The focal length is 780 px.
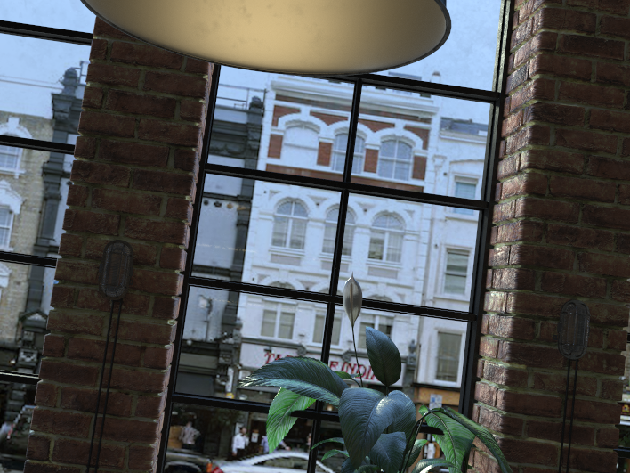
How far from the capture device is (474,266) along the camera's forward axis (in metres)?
2.43

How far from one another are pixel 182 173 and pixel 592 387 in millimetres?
1227

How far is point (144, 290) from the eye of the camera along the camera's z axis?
2015mm

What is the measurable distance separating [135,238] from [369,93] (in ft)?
2.87

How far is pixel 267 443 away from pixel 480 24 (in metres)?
1.44

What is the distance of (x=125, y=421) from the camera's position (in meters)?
1.99

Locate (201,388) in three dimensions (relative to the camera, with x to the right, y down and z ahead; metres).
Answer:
(-0.33, 0.45, 2.30)

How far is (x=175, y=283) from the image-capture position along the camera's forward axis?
2032 millimetres

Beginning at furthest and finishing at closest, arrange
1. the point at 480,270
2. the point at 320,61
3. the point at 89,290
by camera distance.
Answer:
the point at 480,270
the point at 89,290
the point at 320,61

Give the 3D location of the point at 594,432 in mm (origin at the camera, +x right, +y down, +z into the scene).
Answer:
(742, 519, 2143)

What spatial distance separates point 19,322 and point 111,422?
492 millimetres

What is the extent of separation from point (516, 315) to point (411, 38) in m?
1.13

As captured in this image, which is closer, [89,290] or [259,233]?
[89,290]

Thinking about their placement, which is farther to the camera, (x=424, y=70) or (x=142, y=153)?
(x=424, y=70)

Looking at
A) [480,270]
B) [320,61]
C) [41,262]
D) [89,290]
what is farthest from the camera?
[480,270]

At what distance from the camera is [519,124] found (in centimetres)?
227

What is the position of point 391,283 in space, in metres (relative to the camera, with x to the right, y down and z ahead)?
(0.23, 0.14, 2.39)

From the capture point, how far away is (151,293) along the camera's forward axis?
2.02 m

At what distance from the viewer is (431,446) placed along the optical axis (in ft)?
7.78

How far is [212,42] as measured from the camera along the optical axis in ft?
4.37

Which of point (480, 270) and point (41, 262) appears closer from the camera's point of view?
point (41, 262)

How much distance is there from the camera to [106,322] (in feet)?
6.60

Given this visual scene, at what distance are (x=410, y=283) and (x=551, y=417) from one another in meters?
0.55
